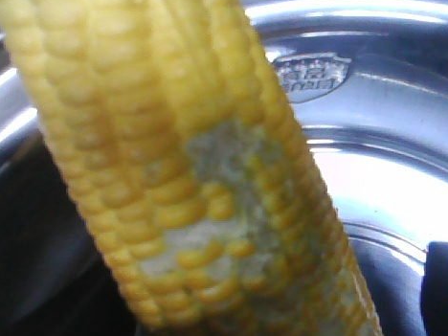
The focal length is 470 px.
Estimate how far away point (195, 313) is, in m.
0.09
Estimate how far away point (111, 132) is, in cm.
7.6
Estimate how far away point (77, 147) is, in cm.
7.8
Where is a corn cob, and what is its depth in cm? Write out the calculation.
Location: (175, 140)
Edges: (87, 225), (300, 131)
Size in pixels = √((300 - 87)² + (225 - 131)²) = 233 px
Physical size ≈ 4.2 cm
Distance from the camera = focal length × physical size / size in pixels = 470 × 4.2 / 233 = 8.5 cm
